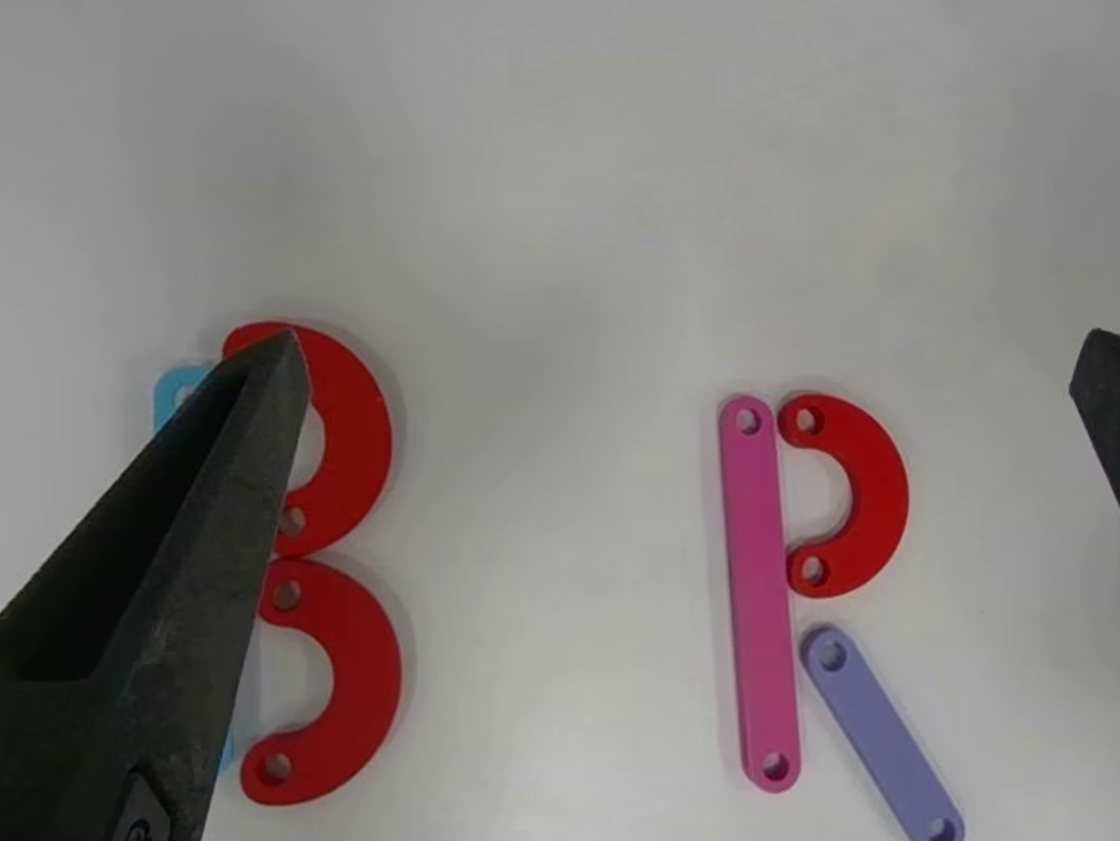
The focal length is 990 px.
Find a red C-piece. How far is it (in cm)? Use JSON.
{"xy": [839, 561], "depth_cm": 33.7}
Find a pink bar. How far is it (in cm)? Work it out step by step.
Location: (750, 477)
Edges: (745, 396), (774, 790)
Apparent size = sqrt((774 - 745)^2 + (790 - 396)^2) = 395 px
Physical size ≈ 13.1 cm
Distance = focal length * physical size / apparent size = 990 * 13.1 / 395 = 32.8 cm
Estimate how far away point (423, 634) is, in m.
0.312
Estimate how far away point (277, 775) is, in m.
0.298
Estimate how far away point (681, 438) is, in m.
0.336
